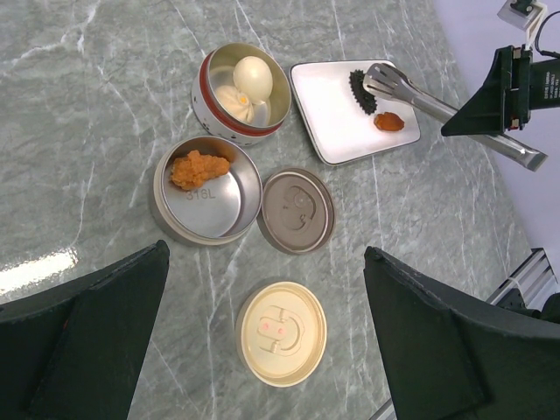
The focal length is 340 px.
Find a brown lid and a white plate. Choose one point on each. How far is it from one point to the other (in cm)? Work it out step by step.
Brown lid: pixel (298, 207), depth ≈ 46.2 cm
White plate: pixel (345, 135), depth ≈ 53.0 cm
Gap in the image plane ≈ 13.6 cm
Depth gap = 53.0 - 46.2 = 6.8 cm
Distance = √(gap in the image plane² + depth gap²) = √(13.6² + 6.8²) = 15.2 cm
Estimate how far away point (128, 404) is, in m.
0.11
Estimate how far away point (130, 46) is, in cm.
39.2
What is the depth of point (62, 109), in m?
0.34
